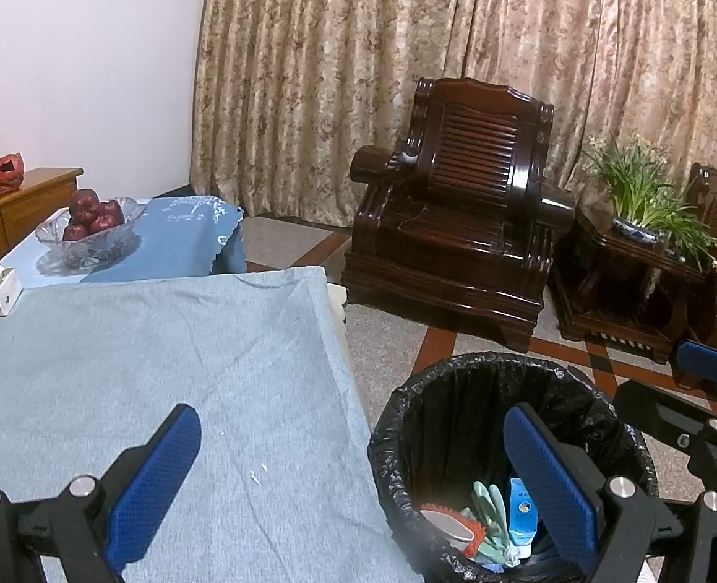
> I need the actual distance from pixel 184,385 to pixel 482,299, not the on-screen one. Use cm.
About 117.2 cm.
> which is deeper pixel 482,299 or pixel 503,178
Pixel 503,178.
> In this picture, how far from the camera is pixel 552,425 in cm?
About 45.5 cm.
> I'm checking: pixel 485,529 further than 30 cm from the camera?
Yep.
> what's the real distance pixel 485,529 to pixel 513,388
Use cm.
About 22.6 cm.
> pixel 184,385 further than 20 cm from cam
Yep.
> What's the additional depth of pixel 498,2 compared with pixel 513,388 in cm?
About 99.5 cm.
